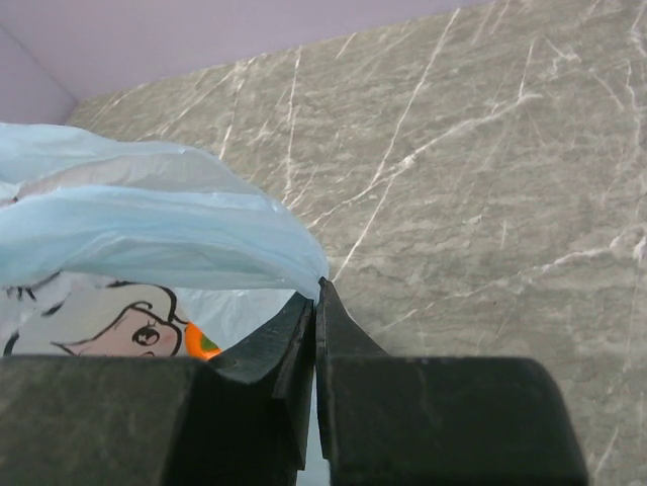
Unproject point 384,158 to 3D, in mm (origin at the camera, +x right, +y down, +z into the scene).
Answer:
(58, -91, 436)

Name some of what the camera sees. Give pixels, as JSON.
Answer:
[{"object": "persimmon", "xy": [195, 342]}]

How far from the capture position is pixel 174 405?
0.103 feet

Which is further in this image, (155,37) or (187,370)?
(155,37)

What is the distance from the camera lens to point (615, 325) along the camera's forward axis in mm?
274

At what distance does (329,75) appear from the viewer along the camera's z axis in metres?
0.557

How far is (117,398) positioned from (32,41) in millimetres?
982

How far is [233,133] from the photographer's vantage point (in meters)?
0.567

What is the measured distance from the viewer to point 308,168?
0.470 meters

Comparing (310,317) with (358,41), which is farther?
(358,41)

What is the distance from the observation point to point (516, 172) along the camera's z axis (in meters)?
0.367

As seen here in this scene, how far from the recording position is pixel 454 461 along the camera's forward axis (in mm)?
29

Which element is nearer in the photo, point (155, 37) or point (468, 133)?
point (468, 133)

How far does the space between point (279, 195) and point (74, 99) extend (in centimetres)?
68.9

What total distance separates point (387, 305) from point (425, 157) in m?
0.168

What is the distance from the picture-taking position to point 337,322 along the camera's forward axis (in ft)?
0.333

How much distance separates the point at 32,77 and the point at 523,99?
899mm

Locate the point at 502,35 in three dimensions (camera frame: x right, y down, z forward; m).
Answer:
(0.207, -0.247, 0.473)
